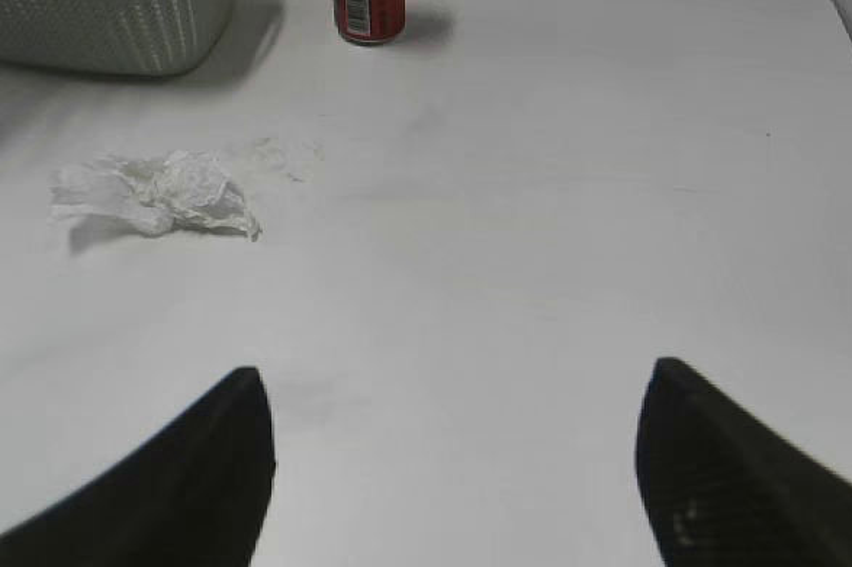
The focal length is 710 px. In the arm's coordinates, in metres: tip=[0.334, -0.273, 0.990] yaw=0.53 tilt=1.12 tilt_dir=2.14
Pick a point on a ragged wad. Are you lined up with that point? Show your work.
Ragged wad: pixel (153, 192)
Where the gripper would land if lowered vertically: below the picture
Gap right in the picture ≈ -0.189 m
Gap up in the picture ≈ 0.255 m
Picture right, in the arm's axes = (cos(yaw), sin(yaw)) = (cos(0.53), sin(0.53)) = (0.863, 0.506)
Picture up, in the arm's axes = (-sin(yaw), cos(yaw)) = (-0.506, 0.863)
Move = gap right × picture right + gap up × picture up = -0.189 × (0.863, 0.506) + 0.255 × (-0.506, 0.863) = (-0.292, 0.124) m
New position = tip + move = (0.334, -0.273) + (-0.292, 0.124) = (0.042, -0.149) m
Length of the move = √((-0.292)² + 0.124²) = 0.317 m
Lined up (within 0.02 m)? 0.317 ≥ 0.02, so no
